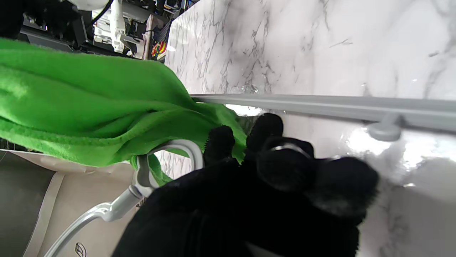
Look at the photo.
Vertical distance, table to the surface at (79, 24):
8.3 inches.
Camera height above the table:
6.5 inches.
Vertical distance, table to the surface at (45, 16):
9.6 inches.
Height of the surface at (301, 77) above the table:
0.0 inches.
